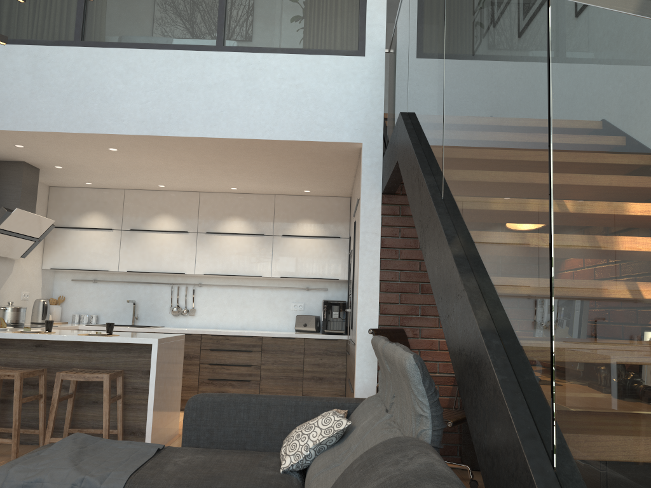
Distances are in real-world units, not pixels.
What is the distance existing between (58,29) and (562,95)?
14.9 ft

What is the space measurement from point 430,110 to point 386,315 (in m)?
2.04

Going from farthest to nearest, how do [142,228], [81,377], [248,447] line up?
[142,228] > [81,377] > [248,447]

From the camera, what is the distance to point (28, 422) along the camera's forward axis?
433cm

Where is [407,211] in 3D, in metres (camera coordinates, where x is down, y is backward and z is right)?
(-0.24, -4.29, 0.62)

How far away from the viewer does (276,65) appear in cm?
443

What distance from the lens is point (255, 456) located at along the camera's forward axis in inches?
104

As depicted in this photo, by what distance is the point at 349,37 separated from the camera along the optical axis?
451 centimetres

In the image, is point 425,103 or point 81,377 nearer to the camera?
point 425,103

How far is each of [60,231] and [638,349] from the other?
6.58 meters

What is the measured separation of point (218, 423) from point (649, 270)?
2461 millimetres

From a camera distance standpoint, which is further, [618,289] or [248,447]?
[248,447]

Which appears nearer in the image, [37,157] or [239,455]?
[239,455]

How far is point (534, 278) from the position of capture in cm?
117

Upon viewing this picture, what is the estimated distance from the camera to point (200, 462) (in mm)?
2497

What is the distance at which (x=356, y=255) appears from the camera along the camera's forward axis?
4699 millimetres

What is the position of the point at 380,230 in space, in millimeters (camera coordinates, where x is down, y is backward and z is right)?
(-99, -4272, 417)

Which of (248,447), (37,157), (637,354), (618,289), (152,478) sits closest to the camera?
(637,354)

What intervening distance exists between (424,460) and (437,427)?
30 centimetres

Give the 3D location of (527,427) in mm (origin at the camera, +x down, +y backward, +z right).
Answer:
(368, -1130, 404)

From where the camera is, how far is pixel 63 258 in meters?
6.35

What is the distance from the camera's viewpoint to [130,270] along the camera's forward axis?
6329 mm

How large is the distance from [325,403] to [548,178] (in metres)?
2.02
